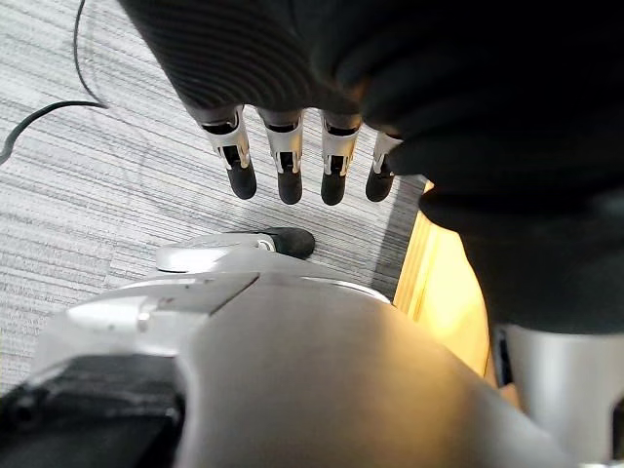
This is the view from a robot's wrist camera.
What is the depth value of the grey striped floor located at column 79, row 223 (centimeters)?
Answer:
49.3 cm
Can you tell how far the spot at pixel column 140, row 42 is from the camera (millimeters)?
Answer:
515 mm
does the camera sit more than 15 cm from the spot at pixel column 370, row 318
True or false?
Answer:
false
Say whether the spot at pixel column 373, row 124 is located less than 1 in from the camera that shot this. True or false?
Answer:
false
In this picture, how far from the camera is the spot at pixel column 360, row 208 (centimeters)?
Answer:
63.5 cm
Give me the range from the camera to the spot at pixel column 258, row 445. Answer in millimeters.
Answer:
62 mm
